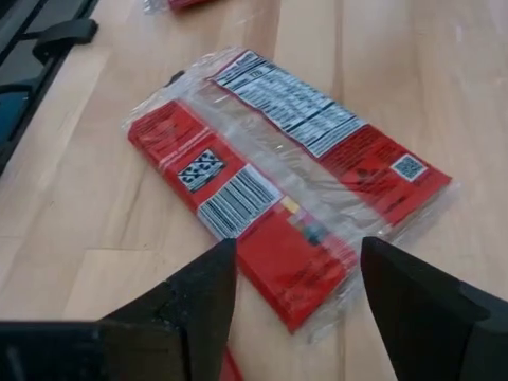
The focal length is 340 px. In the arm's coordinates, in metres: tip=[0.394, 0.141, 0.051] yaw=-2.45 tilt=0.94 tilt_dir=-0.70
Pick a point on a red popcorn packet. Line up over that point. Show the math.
Red popcorn packet: pixel (297, 260)
Where the gripper would land: (313, 285)
Offset right in the image ≈ -0.006 m
Offset up in the image ≈ 0.010 m
Image right, in the arm's axes = (cos(yaw), sin(yaw)) = (cos(-2.45), sin(-2.45)) = (-0.770, -0.638)
Image up, in the arm's axes = (-sin(yaw), cos(yaw)) = (0.638, -0.770)
Move = offset right × image right + offset up × image up = -0.006 × (-0.770, -0.638) + 0.010 × (0.638, -0.770) = (0.011, -0.004) m
New position = tip + move = (0.394, 0.141) + (0.011, -0.004) = (0.405, 0.137) m
Distance to move = √(0.011² + (-0.004)²) = 0.012 m
Lined up before moving (within 0.02 m)? 0.012 < 0.02, so yes
